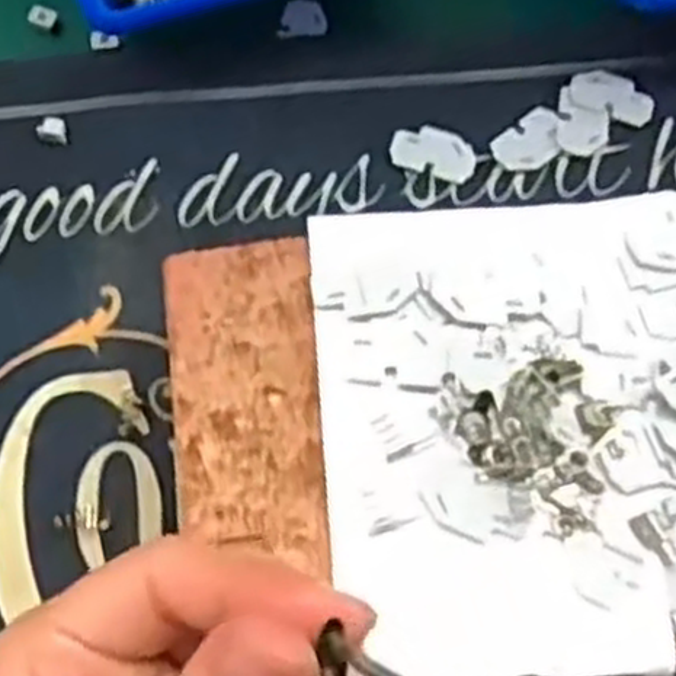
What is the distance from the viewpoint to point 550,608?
0.252 meters

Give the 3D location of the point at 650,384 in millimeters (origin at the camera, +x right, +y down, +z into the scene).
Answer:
(74, 10, 264)

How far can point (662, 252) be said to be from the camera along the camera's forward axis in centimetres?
27.8

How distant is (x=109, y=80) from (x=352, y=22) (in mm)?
86

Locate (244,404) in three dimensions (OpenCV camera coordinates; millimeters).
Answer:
(-23, 16, 263)

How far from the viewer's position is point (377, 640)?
24.5cm

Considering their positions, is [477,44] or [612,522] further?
[477,44]

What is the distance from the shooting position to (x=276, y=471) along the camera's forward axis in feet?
0.846

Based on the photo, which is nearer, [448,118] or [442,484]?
[442,484]

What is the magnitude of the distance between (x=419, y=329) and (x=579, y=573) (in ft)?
0.215

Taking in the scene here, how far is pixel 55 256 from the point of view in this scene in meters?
0.323

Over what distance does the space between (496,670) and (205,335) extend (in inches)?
4.01

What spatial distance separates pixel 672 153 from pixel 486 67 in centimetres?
6.5

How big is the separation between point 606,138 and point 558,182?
22mm

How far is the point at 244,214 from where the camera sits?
1.080 feet

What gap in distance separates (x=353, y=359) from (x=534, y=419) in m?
0.044

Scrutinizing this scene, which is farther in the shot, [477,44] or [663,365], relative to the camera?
[477,44]

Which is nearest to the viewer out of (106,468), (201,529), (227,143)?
(201,529)

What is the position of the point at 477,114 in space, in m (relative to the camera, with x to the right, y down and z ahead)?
(0.045, -0.072, 0.342)

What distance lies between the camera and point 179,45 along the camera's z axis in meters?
0.351

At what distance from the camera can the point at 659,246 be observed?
0.915ft

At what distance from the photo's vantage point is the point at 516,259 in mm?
275

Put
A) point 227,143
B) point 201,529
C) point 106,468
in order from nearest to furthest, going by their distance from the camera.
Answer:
point 201,529 → point 106,468 → point 227,143
